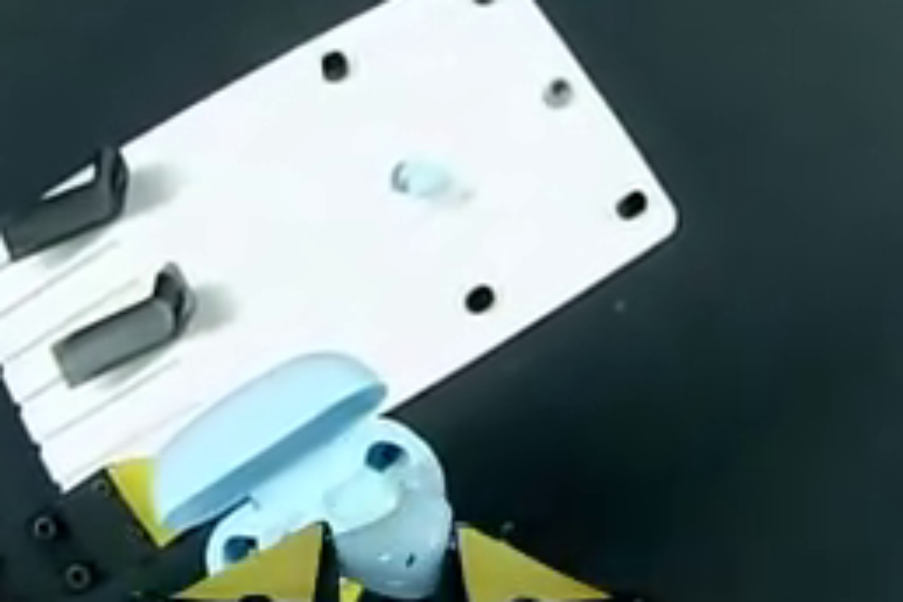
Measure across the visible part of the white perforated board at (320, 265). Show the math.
True size ≈ 15.6 cm
Endpoints: (222, 93), (397, 400)
Apparent size = √((397 - 222)² + (400 - 93)²) = 353 px
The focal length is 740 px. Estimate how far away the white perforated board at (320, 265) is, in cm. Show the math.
Depth = focal length · true size / apparent size = 740 · 15.6 / 353 = 32.7 cm
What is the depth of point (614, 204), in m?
0.318
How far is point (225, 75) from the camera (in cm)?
33.3
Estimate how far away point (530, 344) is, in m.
0.314
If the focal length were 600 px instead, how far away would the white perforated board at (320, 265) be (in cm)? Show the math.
Depth = focal length · true size / apparent size = 600 · 15.6 / 353 = 26.5 cm
